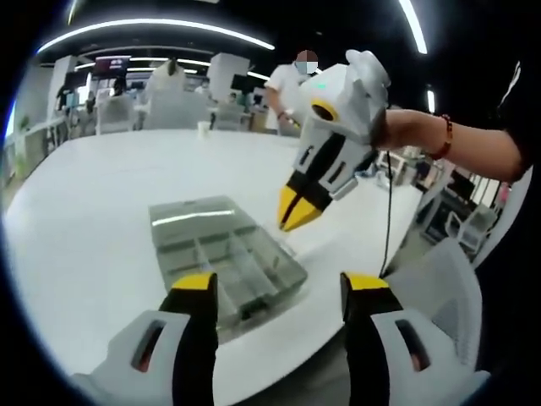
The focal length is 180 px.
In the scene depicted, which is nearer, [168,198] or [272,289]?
[272,289]

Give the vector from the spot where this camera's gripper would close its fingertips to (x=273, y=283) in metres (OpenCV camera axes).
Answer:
(-0.003, 0.049, 0.065)

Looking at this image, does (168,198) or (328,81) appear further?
(168,198)

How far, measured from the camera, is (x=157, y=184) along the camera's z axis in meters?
0.377

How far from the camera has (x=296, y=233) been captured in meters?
0.360

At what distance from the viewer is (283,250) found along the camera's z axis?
0.247 m

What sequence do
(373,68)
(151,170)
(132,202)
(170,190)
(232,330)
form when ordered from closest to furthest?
(373,68) → (232,330) → (132,202) → (170,190) → (151,170)

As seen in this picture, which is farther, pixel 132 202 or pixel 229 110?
pixel 229 110

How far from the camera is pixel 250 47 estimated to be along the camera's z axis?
3652 millimetres

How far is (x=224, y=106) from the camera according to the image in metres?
2.618

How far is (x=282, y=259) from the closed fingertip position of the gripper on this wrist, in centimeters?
11.6

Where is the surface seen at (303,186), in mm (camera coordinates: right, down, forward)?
(29, -12, 199)

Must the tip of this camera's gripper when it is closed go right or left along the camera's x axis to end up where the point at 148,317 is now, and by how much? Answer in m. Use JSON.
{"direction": "left", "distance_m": 0.049}

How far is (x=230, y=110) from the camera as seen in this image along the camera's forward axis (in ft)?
8.767

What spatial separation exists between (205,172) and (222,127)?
256.7 cm

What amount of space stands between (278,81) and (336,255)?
1.495 meters

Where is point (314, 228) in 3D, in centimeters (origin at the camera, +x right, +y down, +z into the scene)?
(7.9, 7.0, 38.9)

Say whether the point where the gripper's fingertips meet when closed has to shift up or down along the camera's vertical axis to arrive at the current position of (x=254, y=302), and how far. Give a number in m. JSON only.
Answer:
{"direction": "down", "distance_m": 0.059}

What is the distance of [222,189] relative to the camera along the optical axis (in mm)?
439

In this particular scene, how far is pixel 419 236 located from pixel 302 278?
298.9 centimetres

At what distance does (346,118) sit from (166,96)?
4.146 feet

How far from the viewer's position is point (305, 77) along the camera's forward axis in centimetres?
135.8

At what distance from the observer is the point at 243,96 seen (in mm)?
3625

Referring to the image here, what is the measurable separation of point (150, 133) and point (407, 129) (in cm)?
110.3

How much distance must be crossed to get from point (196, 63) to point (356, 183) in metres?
6.212

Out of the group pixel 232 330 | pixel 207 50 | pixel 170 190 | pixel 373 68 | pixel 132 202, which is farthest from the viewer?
pixel 207 50

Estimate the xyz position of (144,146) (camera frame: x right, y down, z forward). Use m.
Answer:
(-0.561, -0.210, 0.577)
